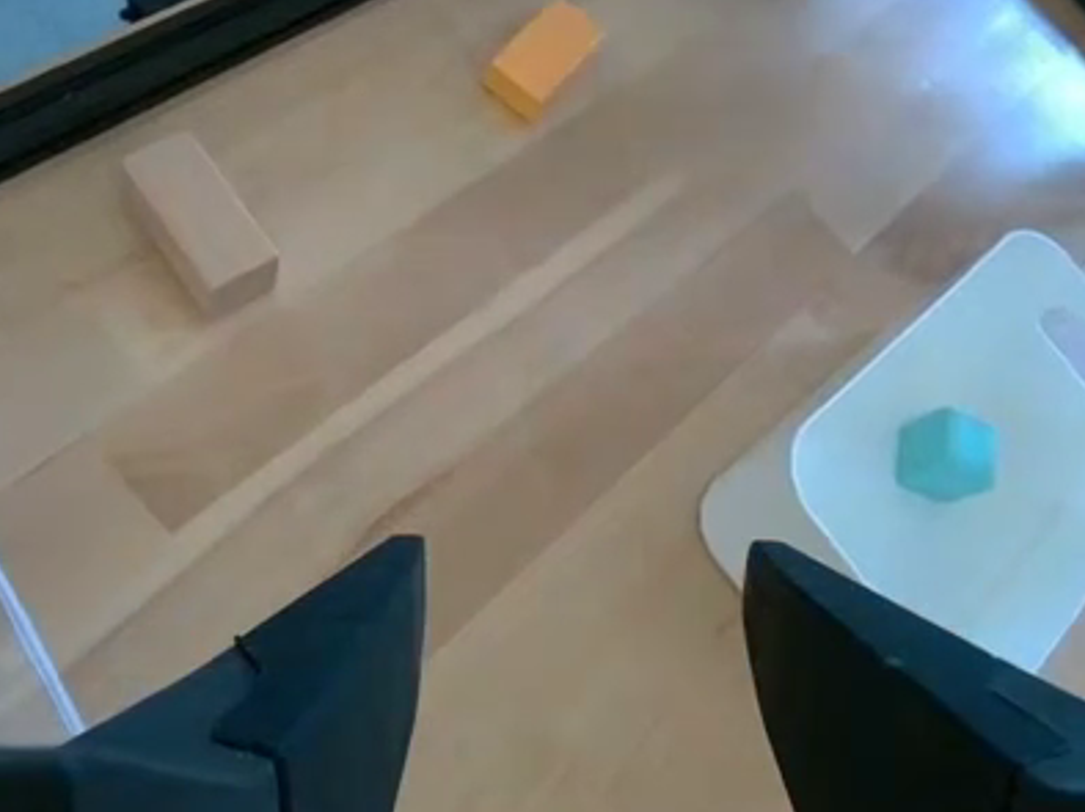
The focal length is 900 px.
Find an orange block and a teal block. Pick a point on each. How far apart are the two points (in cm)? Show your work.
Orange block: at (557, 42), depth ≈ 44.3 cm
Teal block: at (948, 444), depth ≈ 40.3 cm
Gap in the image plane ≈ 26.5 cm
Depth gap = 44.3 - 40.3 = 4.0 cm
Total distance = √(gap in the image plane² + depth gap²) = √(26.5² + 4.0²) = 26.8 cm
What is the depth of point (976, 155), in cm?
53.1
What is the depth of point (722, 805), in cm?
35.0
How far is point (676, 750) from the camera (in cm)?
35.1
